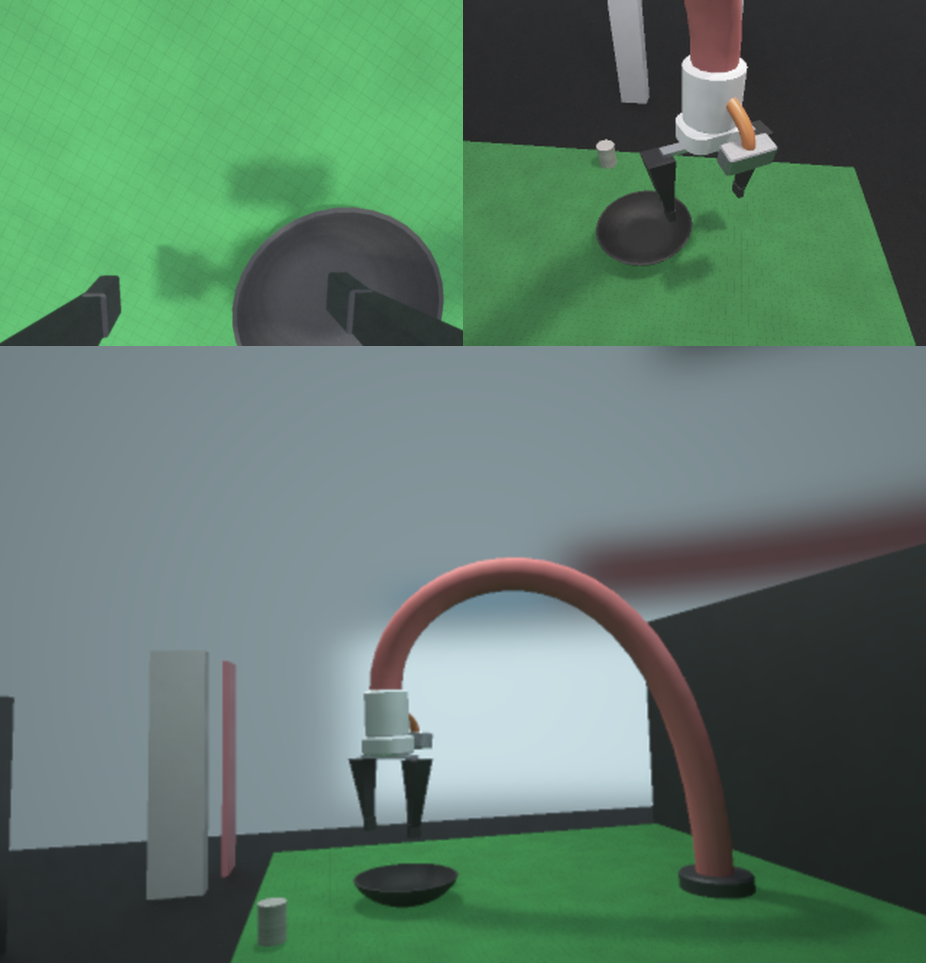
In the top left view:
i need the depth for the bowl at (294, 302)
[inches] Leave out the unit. 7.3
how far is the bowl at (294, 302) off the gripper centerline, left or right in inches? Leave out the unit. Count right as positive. 2.2
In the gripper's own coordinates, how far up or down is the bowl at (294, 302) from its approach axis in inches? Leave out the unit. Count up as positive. -1.6
